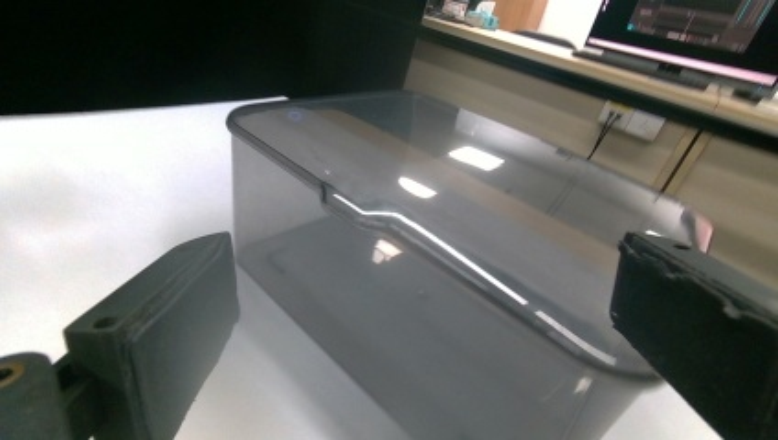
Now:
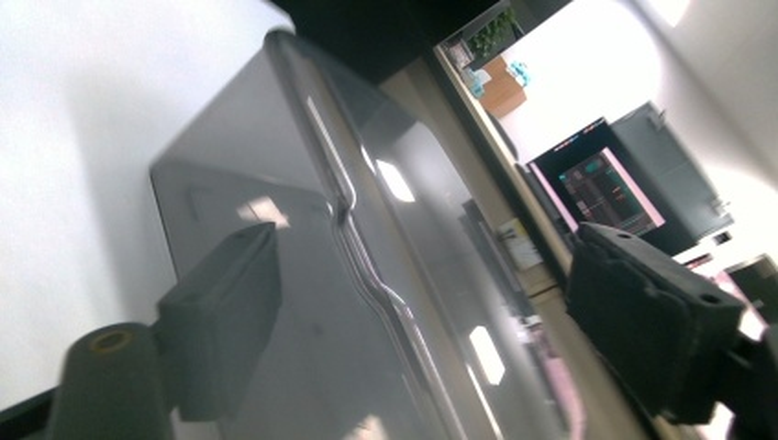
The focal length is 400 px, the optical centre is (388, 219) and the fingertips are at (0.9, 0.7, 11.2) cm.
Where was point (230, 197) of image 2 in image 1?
[303, 243]
